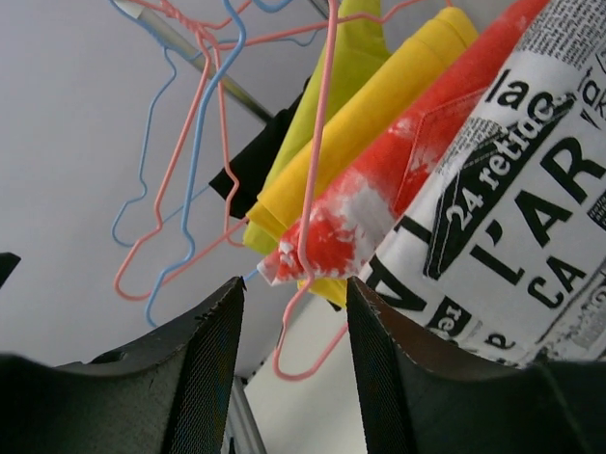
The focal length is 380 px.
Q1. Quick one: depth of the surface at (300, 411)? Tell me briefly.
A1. The camera is separated from the surface at (300, 411) by 68 centimetres.

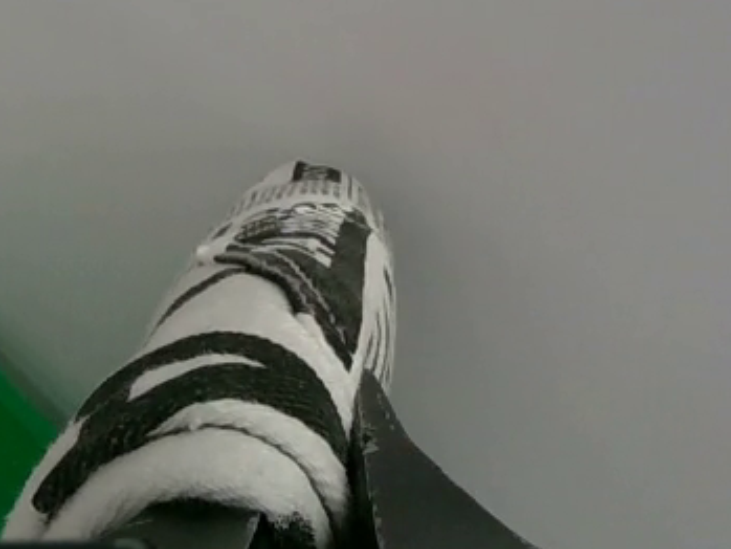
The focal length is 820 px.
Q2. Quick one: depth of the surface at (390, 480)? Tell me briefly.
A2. The camera is separated from the surface at (390, 480) by 9 centimetres.

